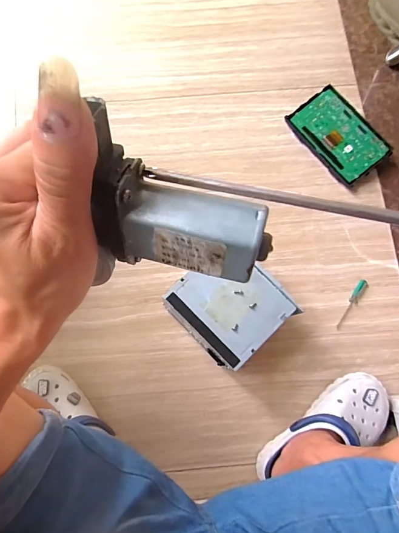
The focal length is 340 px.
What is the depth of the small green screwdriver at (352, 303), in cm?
68.3
